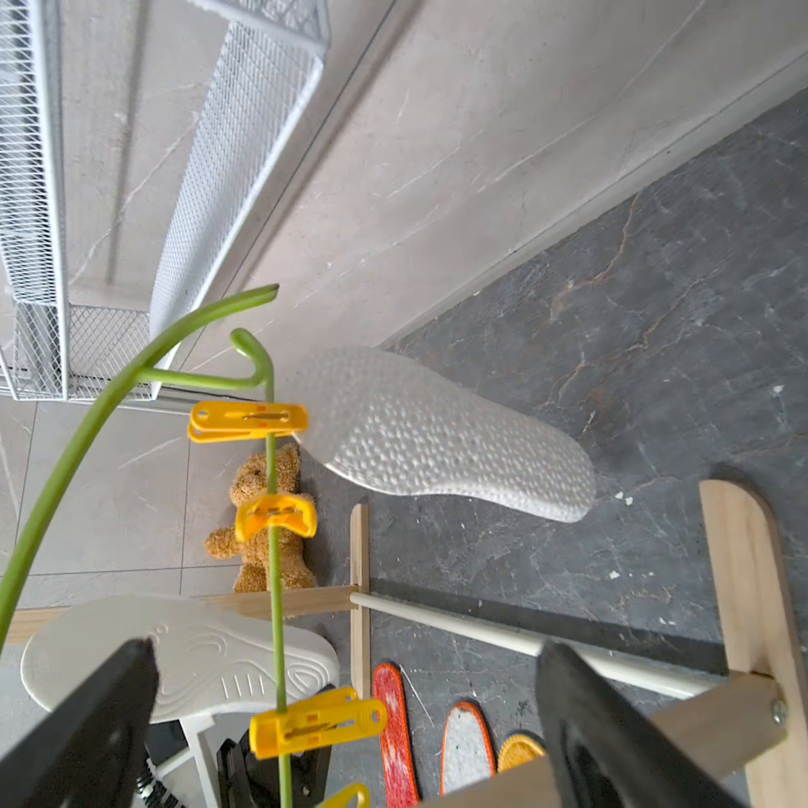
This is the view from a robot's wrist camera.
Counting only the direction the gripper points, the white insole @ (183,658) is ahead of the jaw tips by 14.4 centimetres.
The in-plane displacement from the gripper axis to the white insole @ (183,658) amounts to 11.8 centimetres to the left and 19.9 centimetres down.
